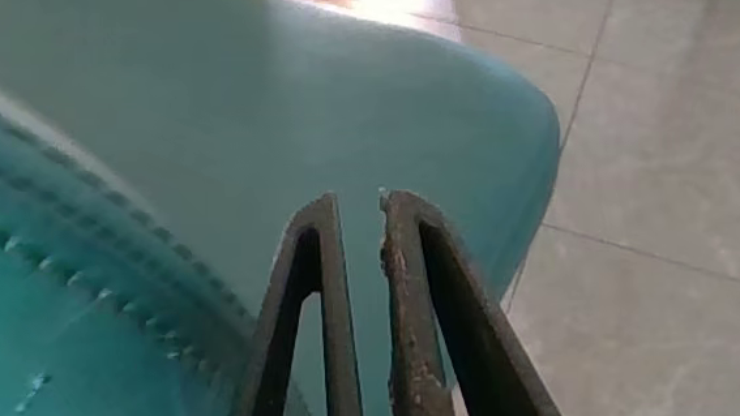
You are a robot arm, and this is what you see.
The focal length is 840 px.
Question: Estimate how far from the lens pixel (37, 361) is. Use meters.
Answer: 0.090 m.

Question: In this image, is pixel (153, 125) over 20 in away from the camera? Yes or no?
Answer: No.

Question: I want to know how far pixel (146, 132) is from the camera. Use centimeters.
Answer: 36.0 cm.

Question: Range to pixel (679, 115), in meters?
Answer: 1.587 m.

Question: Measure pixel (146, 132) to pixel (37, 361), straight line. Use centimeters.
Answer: 28.1 cm.

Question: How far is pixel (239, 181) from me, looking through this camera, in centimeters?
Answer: 33.9 cm.

